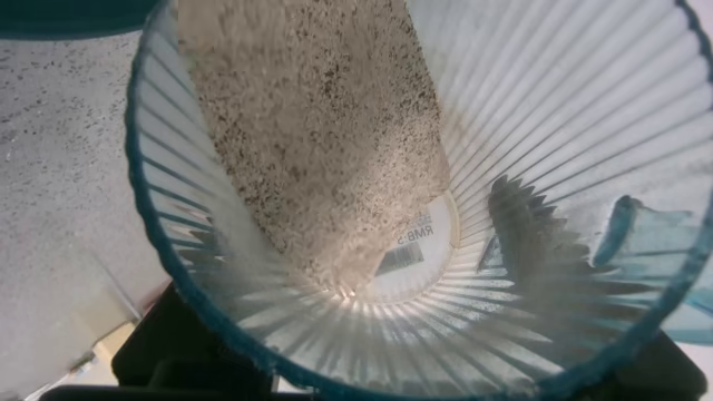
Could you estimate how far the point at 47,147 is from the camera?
0.242 metres

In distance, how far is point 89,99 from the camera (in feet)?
0.760

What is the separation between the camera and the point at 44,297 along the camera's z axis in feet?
1.554

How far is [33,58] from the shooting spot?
0.181 metres

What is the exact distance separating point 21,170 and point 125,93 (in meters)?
0.087

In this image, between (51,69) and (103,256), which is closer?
(51,69)

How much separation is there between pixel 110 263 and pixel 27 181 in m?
0.332

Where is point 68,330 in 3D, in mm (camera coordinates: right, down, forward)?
(-568, 250, 712)

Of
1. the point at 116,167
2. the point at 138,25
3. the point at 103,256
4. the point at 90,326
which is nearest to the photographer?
the point at 138,25

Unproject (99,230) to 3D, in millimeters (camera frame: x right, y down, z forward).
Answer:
(-292, 29, 411)

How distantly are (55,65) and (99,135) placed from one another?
85mm

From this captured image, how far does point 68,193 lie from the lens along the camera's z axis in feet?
1.001

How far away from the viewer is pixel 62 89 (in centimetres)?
21.0

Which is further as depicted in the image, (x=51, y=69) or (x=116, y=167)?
(x=116, y=167)

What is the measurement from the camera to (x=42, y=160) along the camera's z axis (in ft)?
0.816

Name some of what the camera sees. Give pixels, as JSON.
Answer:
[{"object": "ribbed translucent cup", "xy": [535, 167]}]

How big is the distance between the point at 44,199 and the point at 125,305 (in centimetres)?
73.4

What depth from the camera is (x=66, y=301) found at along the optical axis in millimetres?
549
